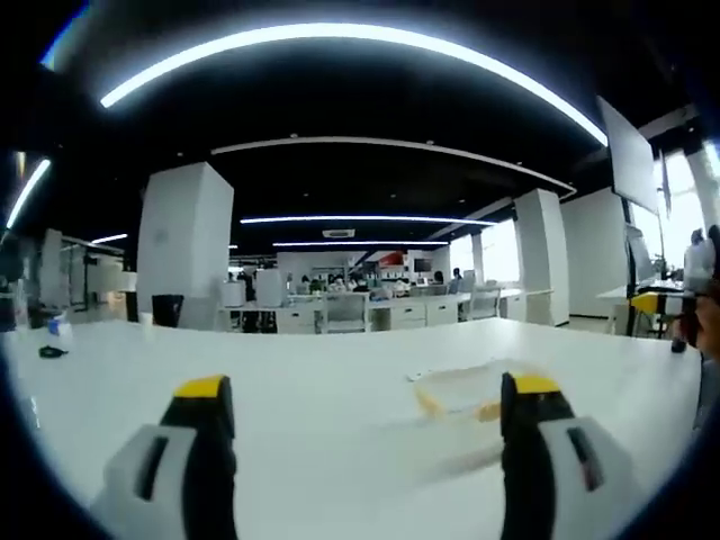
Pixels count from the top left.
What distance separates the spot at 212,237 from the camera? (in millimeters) About 2766 millimeters.
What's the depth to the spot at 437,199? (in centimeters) About 466.9 centimeters.
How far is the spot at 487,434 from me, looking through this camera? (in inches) About 9.7 inches.
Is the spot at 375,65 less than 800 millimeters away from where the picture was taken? No.
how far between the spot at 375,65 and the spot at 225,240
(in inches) About 123.3 inches.
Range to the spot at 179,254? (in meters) About 2.235 meters.
